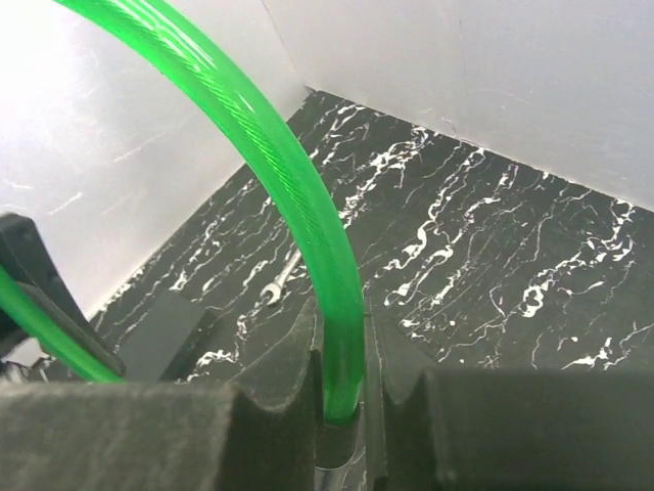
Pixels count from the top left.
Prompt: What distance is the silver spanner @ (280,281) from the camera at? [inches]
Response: about 26.1in

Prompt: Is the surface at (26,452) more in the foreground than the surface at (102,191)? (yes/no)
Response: yes

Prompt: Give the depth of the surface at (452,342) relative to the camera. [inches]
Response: about 20.6in

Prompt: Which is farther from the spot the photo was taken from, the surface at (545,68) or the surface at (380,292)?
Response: the surface at (380,292)

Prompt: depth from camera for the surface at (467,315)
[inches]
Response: about 21.0in

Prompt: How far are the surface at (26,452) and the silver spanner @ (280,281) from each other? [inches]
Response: about 24.8in

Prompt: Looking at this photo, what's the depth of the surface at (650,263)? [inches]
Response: about 19.1in

